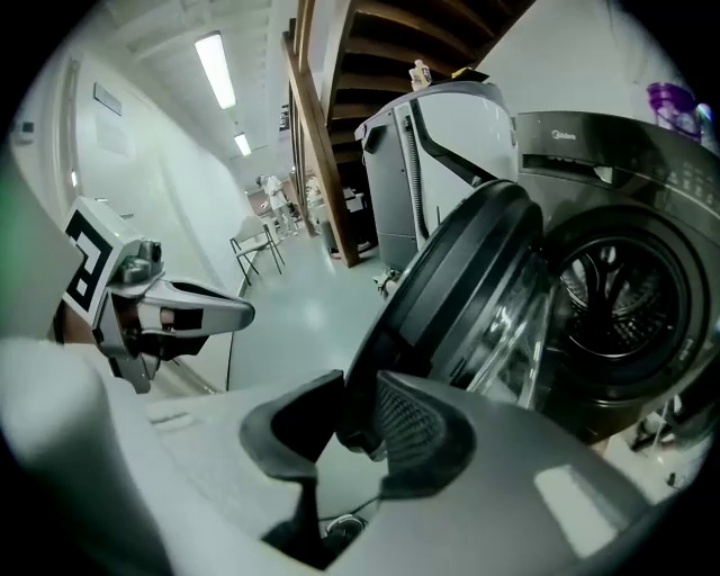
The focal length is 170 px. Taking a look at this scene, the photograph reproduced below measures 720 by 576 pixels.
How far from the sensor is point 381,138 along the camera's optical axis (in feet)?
1.918

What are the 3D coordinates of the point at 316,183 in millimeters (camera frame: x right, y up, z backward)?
(-431, 993, -1453)

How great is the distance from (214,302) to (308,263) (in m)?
1.980

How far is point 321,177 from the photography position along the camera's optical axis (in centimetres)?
118.9

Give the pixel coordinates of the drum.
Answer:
[614,297]

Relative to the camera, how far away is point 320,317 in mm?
1240

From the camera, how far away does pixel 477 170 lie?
1.402ft

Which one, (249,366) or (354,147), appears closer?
(249,366)

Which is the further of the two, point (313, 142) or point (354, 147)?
point (354, 147)

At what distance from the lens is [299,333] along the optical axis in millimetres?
1162

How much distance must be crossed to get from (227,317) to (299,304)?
1.357 metres

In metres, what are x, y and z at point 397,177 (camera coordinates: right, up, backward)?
(0.152, 0.467, -0.637)

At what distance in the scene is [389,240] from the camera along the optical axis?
0.885 meters

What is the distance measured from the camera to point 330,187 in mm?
1238

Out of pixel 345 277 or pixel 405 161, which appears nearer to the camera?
pixel 405 161

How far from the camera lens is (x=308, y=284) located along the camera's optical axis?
1.654 metres

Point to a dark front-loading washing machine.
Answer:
[608, 169]

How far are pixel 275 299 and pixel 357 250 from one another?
3.106ft

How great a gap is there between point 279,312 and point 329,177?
1.209m
